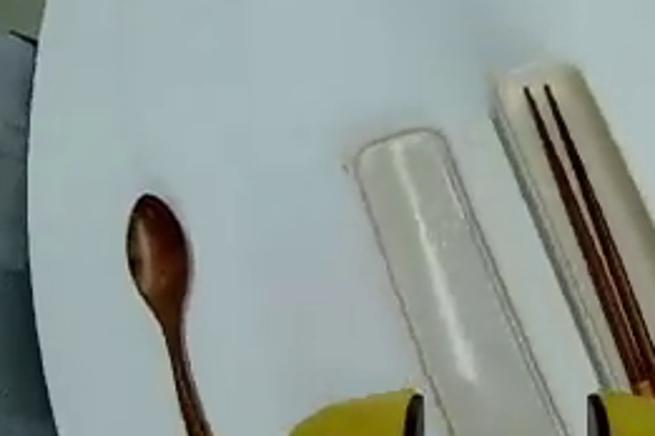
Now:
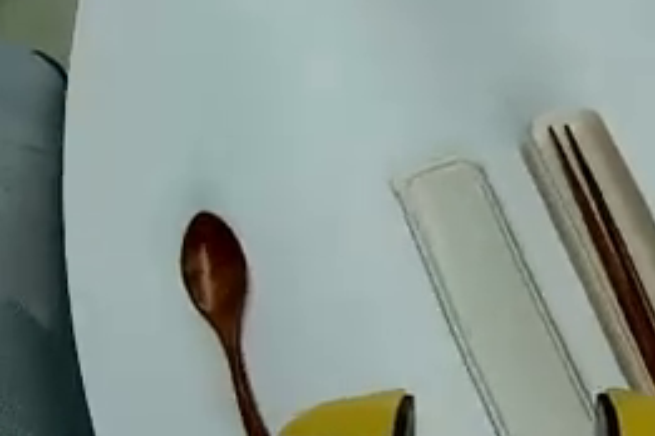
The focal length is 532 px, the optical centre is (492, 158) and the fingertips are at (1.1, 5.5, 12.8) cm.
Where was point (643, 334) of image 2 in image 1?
[622, 325]
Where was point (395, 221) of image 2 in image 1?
[346, 199]
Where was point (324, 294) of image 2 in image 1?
[267, 280]
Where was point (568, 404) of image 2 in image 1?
[528, 402]
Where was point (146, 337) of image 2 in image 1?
[97, 325]
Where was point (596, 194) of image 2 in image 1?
[576, 166]
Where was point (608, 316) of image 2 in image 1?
[581, 304]
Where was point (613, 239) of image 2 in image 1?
[594, 219]
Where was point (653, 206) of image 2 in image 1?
[640, 182]
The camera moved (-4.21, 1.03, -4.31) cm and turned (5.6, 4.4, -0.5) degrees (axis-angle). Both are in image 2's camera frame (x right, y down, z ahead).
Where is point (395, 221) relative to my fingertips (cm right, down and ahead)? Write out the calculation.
In image 1: (346, 199)
Lens distortion: small
With the camera's turn undone = (346, 199) rotated by (-5.6, -4.4, 0.5) degrees = (298, 252)
Shift in x = 298 - 395 = -97 px
Pixels from centre = 298 - 492 = -194 px
Depth = (focal length * move right - pixels from centre * move ahead) / shift = (532 * (-4.21) - (-194) * (-4.31)) / (-97) = (-2239.72 - 836.14) / (-97) = -3075.86 / (-97) = 31.7 cm
Right of the camera: about -5.9 cm
Down from the camera: about 3.9 cm
From the fingertips = (right, down, depth) - fingertips = (-5.9, 3.9, 31.7) - (1.1, 5.5, 12.8) = (-7.0, -1.6, 18.9) cm
Would closing now pinch that exact spot? no
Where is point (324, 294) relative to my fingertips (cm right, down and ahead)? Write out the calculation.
In image 1: (267, 280)
Lens distortion: too large to triangulate
Estimated depth: about 28.0 cm
Right of the camera: about -9.3 cm
Down from the camera: about 7.6 cm
From the fingertips = (right, down, depth) - fingertips = (-9.3, 7.6, 28.0) - (1.1, 5.5, 12.8) = (-10.4, 2.1, 15.2) cm
Would closing now pinch that exact spot? no
